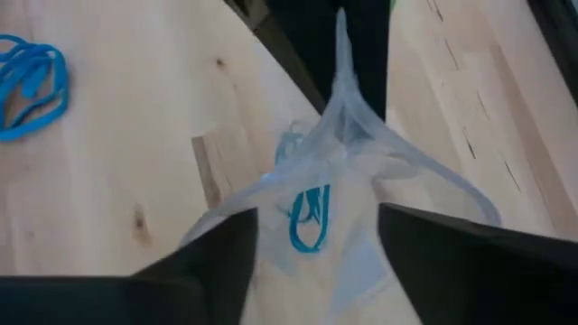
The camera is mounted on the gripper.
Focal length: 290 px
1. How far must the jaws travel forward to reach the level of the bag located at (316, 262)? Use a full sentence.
Along the tool axis, the bag located at (316, 262) sits beyond the tool tip by 0.089 m.
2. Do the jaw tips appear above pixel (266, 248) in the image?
Yes.
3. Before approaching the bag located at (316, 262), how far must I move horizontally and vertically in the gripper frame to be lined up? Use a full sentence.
To line the gripper up with the bag located at (316, 262) in its own frame, it should move 0.010 m right and 0.095 m down.
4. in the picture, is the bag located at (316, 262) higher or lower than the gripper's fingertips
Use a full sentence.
The bag located at (316, 262) is lower in the picture.
